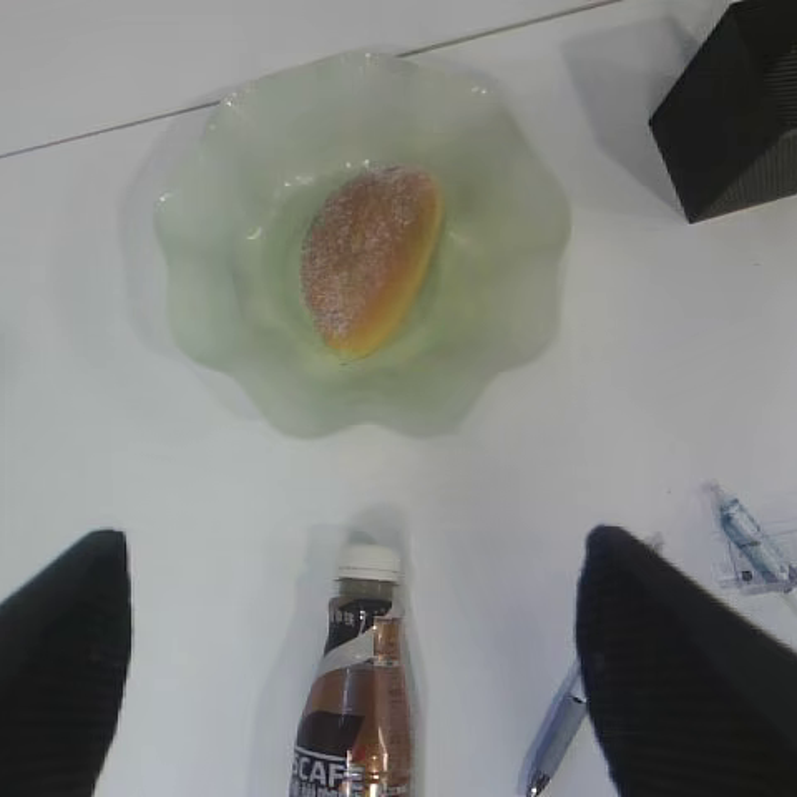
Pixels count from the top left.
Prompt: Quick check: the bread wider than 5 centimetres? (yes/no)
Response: Yes.

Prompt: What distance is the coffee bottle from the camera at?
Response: About 38.2 centimetres.

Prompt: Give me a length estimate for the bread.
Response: About 10.3 centimetres.

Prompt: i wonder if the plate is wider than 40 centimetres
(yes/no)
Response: No.

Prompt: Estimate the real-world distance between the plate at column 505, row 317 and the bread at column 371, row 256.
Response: About 8.8 centimetres.

